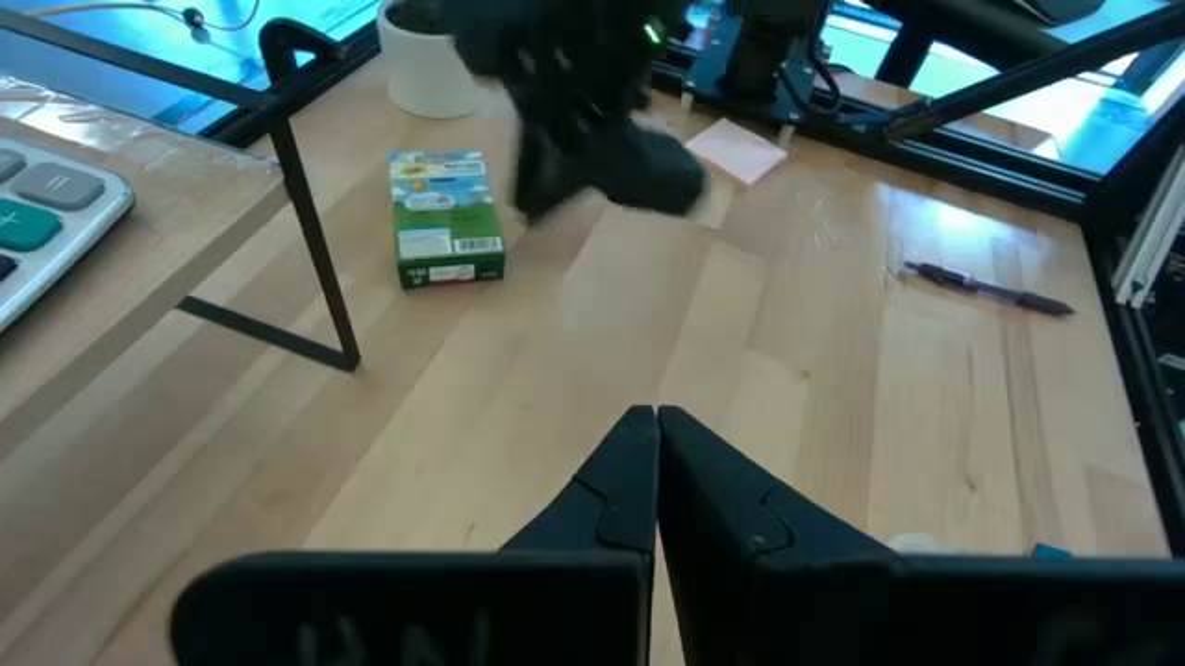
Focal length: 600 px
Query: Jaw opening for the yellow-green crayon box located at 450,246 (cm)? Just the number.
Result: 7.0
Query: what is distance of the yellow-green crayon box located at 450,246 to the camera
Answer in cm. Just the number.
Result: 41.1
